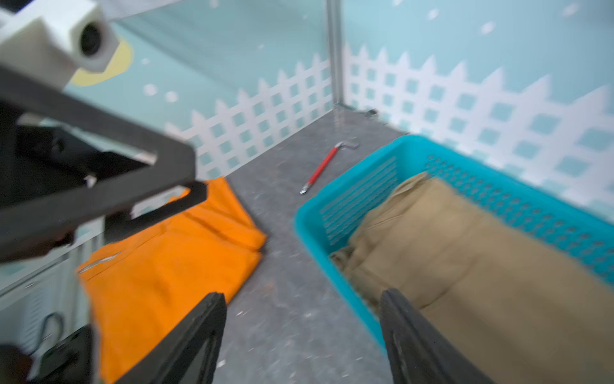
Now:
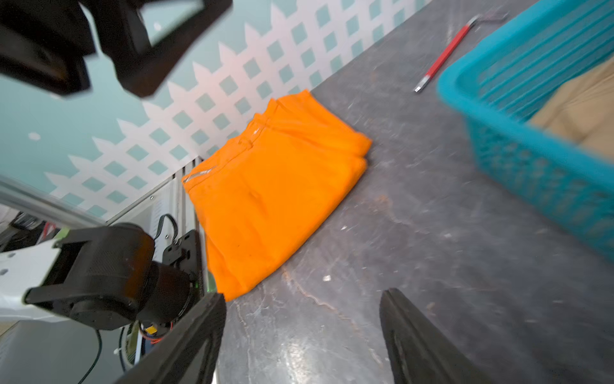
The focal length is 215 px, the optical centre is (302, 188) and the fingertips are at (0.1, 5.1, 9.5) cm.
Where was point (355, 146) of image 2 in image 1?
[252, 241]
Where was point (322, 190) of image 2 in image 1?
[223, 281]
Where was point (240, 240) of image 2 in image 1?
[140, 337]
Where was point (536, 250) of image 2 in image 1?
[353, 322]
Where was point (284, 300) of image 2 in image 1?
out of view
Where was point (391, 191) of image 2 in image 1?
[277, 278]
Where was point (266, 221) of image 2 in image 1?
[170, 313]
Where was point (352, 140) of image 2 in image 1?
[251, 236]
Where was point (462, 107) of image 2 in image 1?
[302, 240]
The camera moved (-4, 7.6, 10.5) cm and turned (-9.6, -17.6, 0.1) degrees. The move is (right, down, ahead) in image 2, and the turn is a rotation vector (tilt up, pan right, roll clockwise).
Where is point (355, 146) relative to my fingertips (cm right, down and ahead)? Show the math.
In image 1: (252, 241)
Lens distortion: small, but non-square pixels can throw off triangulation
Depth: about 30.3 cm
Right of the camera: about 7.4 cm
Down from the camera: about -5.6 cm
From the fingertips = (right, down, depth) - fingertips = (7.4, -5.6, 30.3) - (0.1, 5.1, 9.5) = (7.3, -10.7, 20.8) cm
Between the fingers? no
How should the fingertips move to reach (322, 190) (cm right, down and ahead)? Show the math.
In image 1: (223, 281)
Lens distortion: small, but non-square pixels can throw off triangulation
Depth: about 29.4 cm
Right of the camera = (x - centre x) * depth / focal length = (322 - 302) * 29.4 / 215 = 2.7 cm
Down from the camera = (y - centre y) * depth / focal length = (190 - 188) * 29.4 / 215 = 0.3 cm
From the fingertips = (right, down, depth) - fingertips = (2.7, 0.3, 29.4) - (0.1, 5.1, 9.5) = (2.6, -4.8, 19.9) cm
Between the fingers? no
